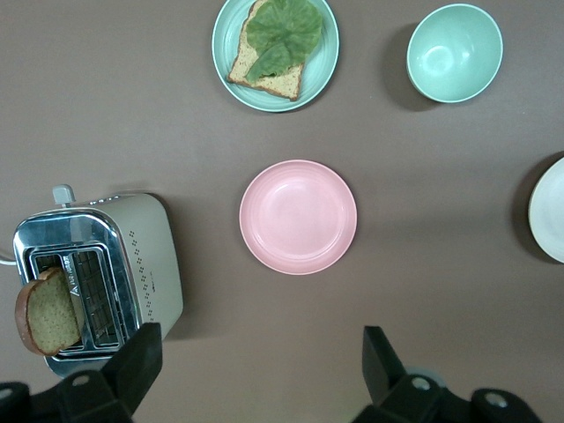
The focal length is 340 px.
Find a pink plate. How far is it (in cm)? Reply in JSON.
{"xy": [298, 209], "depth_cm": 59.8}
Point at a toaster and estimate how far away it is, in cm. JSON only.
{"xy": [112, 246], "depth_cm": 44.3}
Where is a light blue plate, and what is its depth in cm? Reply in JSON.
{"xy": [322, 61], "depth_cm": 54.1}
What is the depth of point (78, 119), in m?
0.59
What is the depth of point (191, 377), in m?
0.67
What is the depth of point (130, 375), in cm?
12.1
